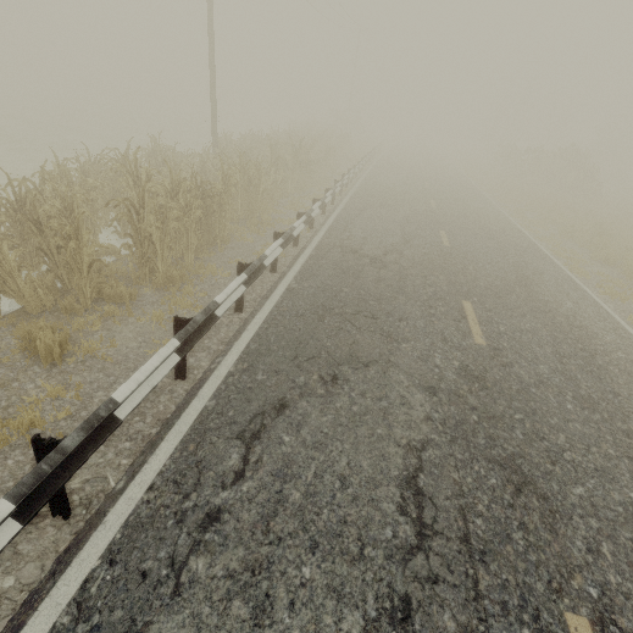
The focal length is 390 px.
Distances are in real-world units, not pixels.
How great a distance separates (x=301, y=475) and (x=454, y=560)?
1.46 metres

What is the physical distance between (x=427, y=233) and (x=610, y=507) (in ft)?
32.3

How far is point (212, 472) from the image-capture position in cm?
362

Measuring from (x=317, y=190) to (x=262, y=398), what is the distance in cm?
1453

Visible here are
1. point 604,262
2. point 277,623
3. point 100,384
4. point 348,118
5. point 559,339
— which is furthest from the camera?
point 348,118

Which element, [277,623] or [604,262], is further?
[604,262]

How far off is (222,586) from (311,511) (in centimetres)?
91

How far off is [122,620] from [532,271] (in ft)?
37.7

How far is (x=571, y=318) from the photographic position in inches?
324

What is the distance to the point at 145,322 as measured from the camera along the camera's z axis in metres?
6.06

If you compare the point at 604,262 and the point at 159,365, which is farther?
the point at 604,262

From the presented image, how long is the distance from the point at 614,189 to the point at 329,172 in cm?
3494

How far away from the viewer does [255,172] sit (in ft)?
37.8

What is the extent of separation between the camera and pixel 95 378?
15.7ft

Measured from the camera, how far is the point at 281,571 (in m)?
2.90

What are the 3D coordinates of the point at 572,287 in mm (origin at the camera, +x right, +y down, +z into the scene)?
(6696, -756, 10309)

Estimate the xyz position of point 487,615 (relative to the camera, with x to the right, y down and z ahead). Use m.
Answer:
(1.25, 2.19, 2.81)

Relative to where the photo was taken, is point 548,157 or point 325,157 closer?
point 325,157

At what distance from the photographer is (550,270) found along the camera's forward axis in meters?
11.4

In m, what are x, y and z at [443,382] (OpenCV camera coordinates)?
(1.74, 0.91, 5.37)

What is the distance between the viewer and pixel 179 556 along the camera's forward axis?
2912 millimetres

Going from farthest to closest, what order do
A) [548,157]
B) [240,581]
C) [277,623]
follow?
[548,157]
[240,581]
[277,623]

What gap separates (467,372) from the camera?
567 cm
